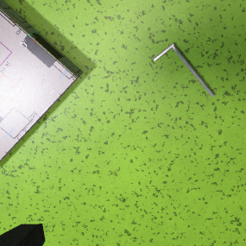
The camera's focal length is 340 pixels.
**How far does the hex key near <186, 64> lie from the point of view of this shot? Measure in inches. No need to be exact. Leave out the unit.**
11

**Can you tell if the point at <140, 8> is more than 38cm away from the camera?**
no

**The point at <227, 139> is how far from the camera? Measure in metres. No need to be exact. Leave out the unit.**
0.31

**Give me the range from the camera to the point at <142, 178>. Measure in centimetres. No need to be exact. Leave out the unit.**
34

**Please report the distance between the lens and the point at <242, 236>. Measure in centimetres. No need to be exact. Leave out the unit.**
34

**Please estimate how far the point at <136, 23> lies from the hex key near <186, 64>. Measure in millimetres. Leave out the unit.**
55

